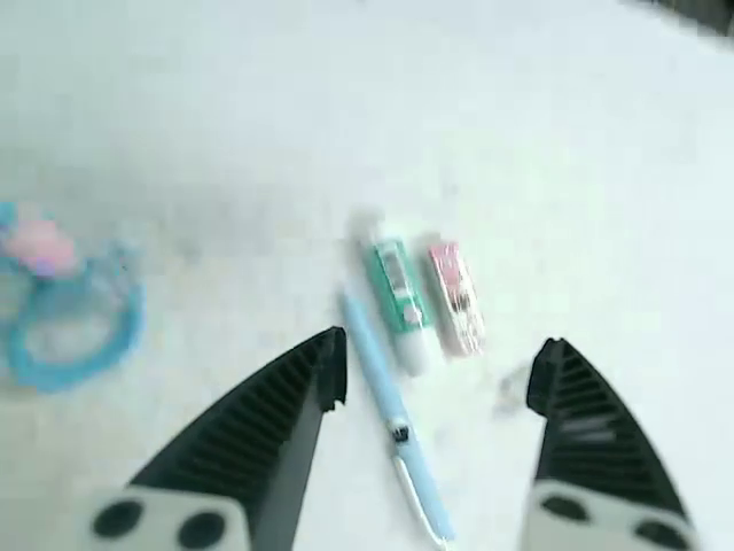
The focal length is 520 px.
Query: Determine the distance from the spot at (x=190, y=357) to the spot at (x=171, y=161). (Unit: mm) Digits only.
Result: 109
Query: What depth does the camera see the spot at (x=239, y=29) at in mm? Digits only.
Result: 319
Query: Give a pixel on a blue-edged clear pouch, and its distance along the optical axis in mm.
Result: no blue-edged clear pouch visible
